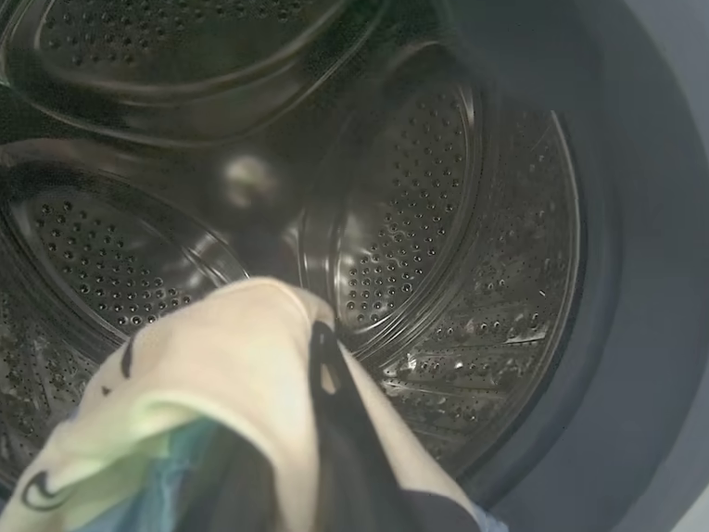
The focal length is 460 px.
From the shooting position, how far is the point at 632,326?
0.15 metres

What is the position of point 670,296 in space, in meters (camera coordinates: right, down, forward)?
(0.090, 0.009, 0.136)

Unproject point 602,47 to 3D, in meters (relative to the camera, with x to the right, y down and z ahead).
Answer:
(0.052, -0.046, 0.098)

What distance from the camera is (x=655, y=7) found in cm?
8.5

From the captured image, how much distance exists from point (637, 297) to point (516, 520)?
118mm

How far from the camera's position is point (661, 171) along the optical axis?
117 mm

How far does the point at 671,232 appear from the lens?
0.414 ft

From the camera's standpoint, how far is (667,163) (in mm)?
114

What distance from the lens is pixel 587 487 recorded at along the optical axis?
0.18 metres

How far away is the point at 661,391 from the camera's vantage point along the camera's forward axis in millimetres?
149

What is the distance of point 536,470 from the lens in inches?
8.05

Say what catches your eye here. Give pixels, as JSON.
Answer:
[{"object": "steel drum", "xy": [132, 211]}, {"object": "clothes", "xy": [216, 360]}, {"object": "grey rubber ring", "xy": [651, 304]}]
